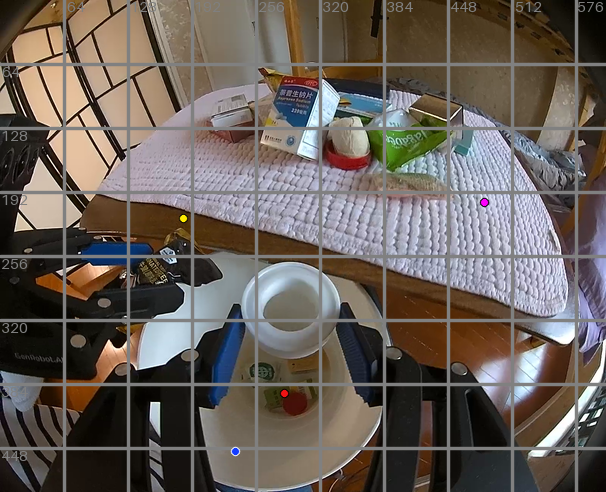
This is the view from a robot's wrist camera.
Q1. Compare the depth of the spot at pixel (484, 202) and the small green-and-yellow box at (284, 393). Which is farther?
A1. The more distant is the small green-and-yellow box at (284, 393).

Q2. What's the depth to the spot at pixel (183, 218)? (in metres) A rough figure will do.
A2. The spot at pixel (183, 218) sits about 0.21 metres away.

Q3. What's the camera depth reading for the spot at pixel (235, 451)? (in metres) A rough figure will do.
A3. The spot at pixel (235, 451) sits about 0.21 metres away.

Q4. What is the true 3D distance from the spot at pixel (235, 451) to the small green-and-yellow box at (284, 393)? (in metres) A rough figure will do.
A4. That's roughly 0.18 metres.

